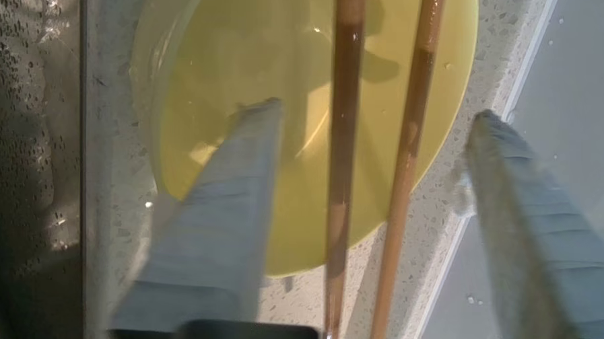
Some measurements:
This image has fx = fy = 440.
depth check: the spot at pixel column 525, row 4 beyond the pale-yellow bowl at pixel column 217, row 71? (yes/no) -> Yes
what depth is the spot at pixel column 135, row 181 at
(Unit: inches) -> Approx. 6.4 in
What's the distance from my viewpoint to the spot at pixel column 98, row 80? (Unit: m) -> Approx. 0.140 m
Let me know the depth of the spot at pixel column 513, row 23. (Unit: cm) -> Approx. 21.3 cm
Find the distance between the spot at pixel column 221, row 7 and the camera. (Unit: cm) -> Approx. 14.8 cm
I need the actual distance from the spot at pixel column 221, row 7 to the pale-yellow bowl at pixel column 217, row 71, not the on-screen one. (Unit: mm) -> Approx. 22 mm
